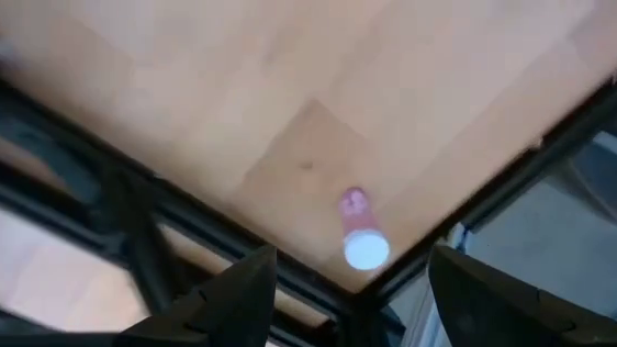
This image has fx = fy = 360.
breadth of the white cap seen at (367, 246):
27 millimetres
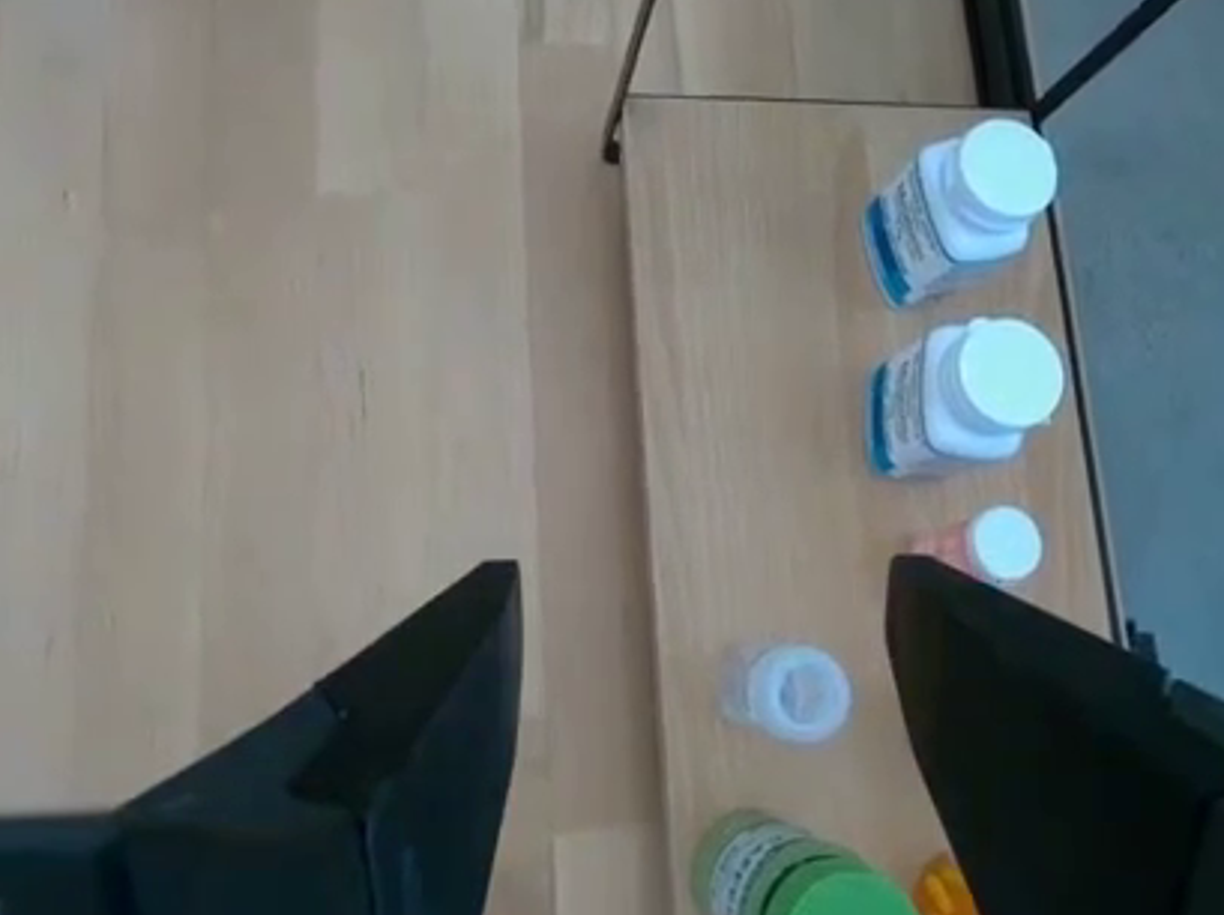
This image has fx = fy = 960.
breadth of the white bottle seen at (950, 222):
54 millimetres
